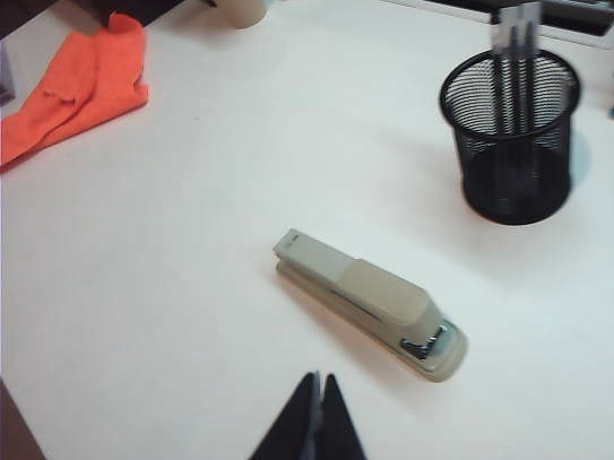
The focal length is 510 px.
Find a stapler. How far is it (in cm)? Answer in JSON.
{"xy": [369, 301], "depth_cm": 31.8}
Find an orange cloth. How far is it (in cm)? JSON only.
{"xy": [75, 88], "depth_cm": 65.5}
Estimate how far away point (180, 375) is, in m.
0.38
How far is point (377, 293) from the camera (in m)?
0.32
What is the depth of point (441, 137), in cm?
46.4
